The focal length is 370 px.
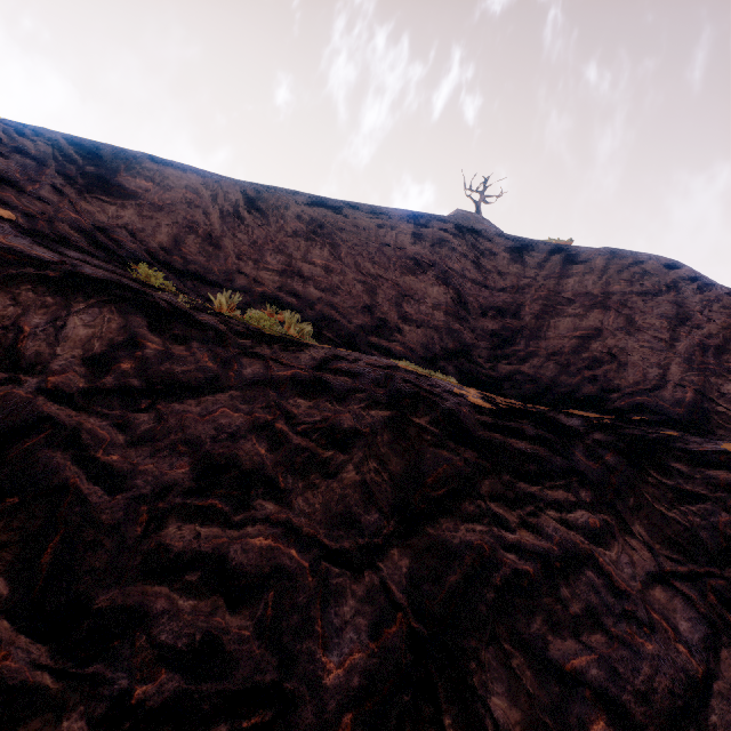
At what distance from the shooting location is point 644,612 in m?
2.85

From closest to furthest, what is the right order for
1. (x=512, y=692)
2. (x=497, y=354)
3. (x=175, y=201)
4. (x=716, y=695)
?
(x=512, y=692), (x=716, y=695), (x=175, y=201), (x=497, y=354)

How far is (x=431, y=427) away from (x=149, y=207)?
22.2ft

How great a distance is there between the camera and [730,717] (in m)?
2.36

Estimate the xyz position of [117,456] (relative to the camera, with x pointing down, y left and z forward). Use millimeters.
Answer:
(702, 1920, 2824)

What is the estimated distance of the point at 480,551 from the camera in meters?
2.98

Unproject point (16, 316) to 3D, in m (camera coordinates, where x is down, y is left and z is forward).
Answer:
(-0.43, 3.12, 3.26)

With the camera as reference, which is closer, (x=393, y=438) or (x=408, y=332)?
(x=393, y=438)

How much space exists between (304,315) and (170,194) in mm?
3691

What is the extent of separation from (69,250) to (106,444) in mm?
3142

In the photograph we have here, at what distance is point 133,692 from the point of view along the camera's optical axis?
182 cm

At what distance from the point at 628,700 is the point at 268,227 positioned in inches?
359

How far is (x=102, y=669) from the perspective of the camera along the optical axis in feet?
6.13

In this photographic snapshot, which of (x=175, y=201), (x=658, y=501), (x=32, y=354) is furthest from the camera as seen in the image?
(x=175, y=201)

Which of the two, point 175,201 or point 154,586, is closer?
point 154,586

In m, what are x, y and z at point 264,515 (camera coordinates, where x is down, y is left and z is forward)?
(1.15, 0.77, 2.80)

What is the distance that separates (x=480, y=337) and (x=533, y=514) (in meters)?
6.07

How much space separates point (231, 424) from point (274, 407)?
0.48 meters

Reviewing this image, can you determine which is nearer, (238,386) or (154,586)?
(154,586)

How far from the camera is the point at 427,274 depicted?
9469 millimetres

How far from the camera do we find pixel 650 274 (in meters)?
9.14

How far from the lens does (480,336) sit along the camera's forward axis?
903cm

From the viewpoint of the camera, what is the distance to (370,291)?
8.59 m
